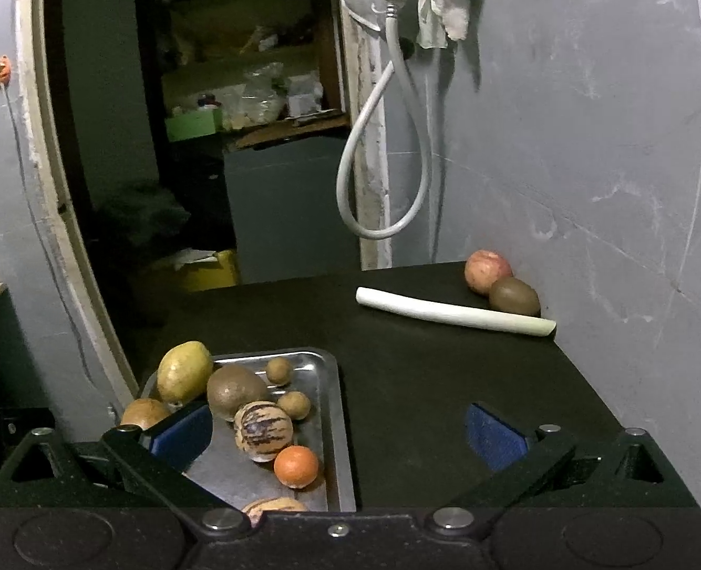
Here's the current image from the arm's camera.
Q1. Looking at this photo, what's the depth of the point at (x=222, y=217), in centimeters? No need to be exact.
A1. Roughly 168 cm from the viewpoint.

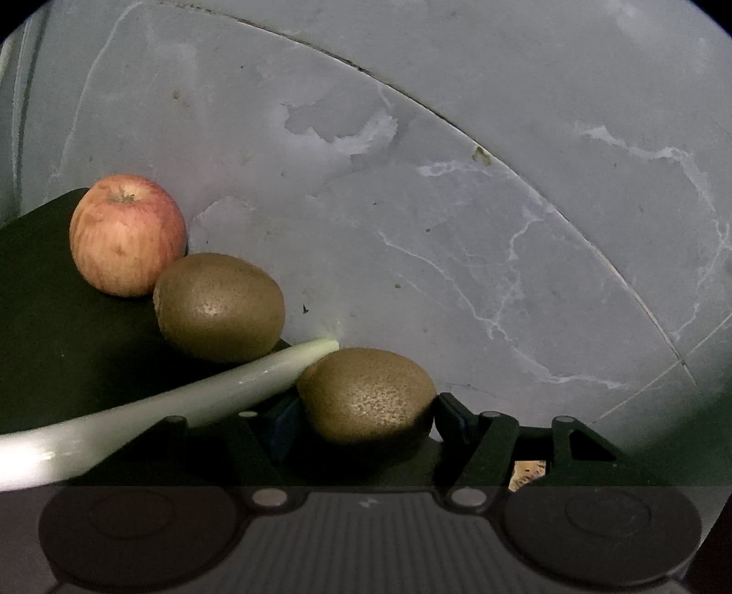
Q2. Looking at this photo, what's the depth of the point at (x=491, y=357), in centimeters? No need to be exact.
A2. Roughly 17 cm from the viewpoint.

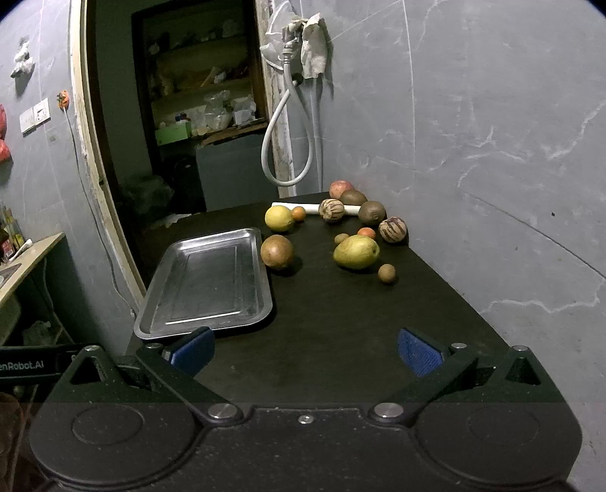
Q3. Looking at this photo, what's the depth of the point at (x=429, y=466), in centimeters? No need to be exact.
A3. Roughly 4 cm from the viewpoint.

